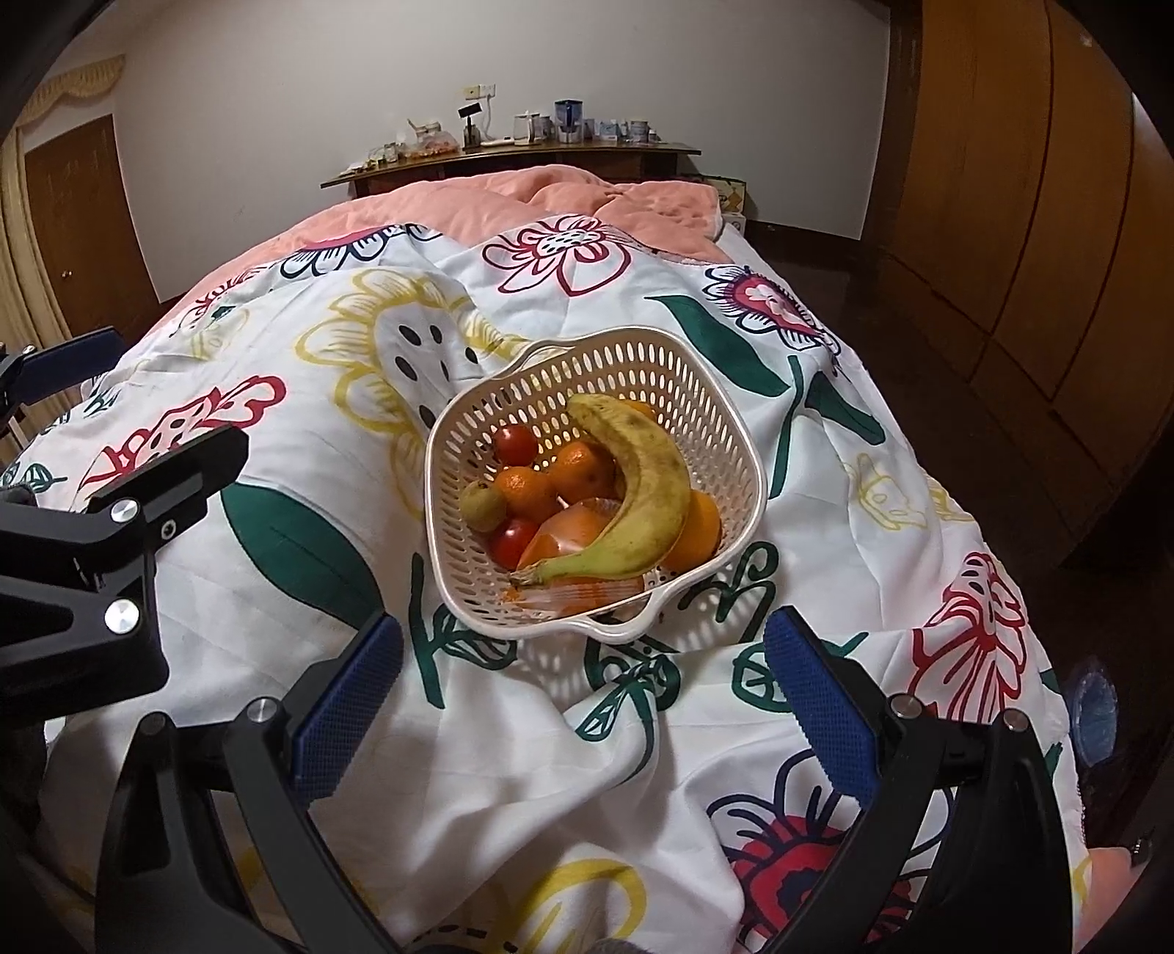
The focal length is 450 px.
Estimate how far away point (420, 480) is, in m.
0.242
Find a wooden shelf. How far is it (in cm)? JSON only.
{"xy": [514, 158], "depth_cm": 190.1}
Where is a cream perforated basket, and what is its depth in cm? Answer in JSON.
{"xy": [448, 529], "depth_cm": 23.7}
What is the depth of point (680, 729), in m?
0.178
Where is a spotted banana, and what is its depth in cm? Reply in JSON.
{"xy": [646, 485], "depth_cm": 21.0}
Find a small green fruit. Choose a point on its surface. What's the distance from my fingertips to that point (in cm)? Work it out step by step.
Where the fingertips would meet: at (587, 608), depth ≈ 12.9 cm
Small green fruit: at (483, 505), depth ≈ 24.6 cm
Forward = object depth - fingertip depth = 24.6 - 12.9 = 11.7 cm
Right of the fingertips ≈ -5.7 cm
Down from the fingertips ≈ -2.5 cm
Distance = √(forward² + right² + down²) = √(11.7² + (-5.7)² + (-2.5)²) = 13.3 cm
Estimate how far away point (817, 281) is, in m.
2.262
